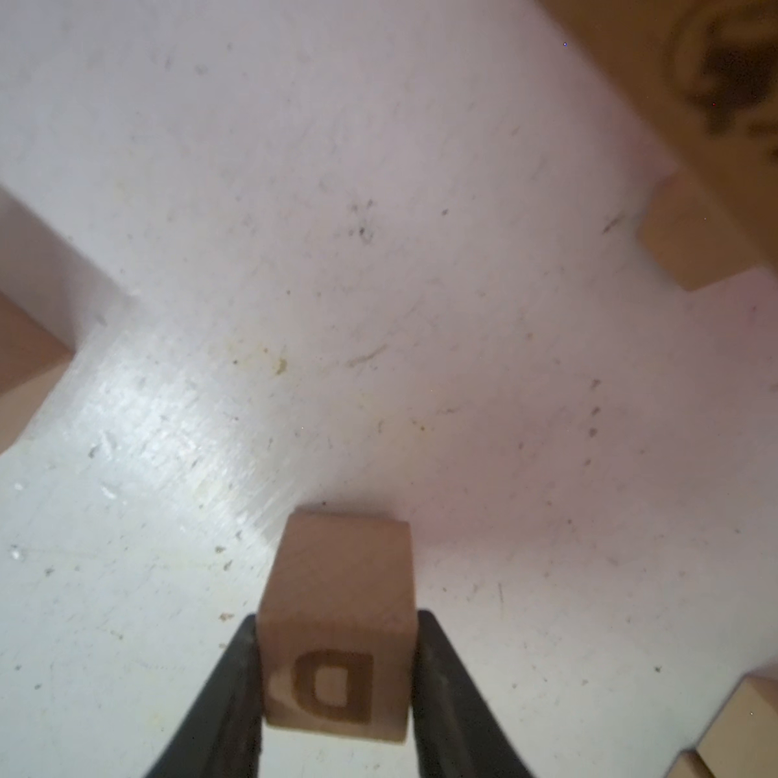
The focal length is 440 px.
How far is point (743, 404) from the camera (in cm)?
10.4
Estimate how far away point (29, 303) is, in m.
0.09
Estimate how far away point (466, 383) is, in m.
0.10
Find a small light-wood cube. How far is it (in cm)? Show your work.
Location: (334, 625)
Edges: (258, 617), (417, 633)
Apparent size = √((417 − 258)² + (633 − 617)²) = 160 px
Actual size ≈ 3.0 cm
Depth = focal length × actual size / apparent size = 440 × 3.0 / 160 = 8.2 cm
